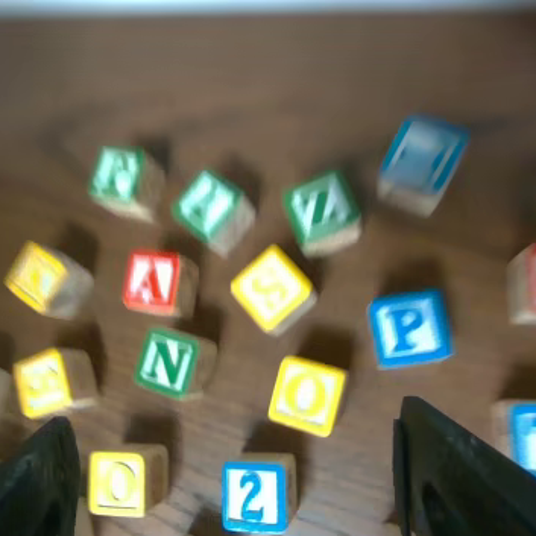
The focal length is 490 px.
Operator: Quick question: the yellow block at [304, 409] or the green-edged cube at [321, 204], which is farther from the gripper's fingertips?
Robot: green-edged cube
Operator: Using the green-edged cube at [321, 204] as the anchor, which vertical direction in the image is the green-framed cube at [178, 356]? Answer up or down.
Robot: down
Operator: State whether the green-framed cube at [178, 356] lies to the right or left of the yellow block at [304, 409] as seen in the image.
Robot: left
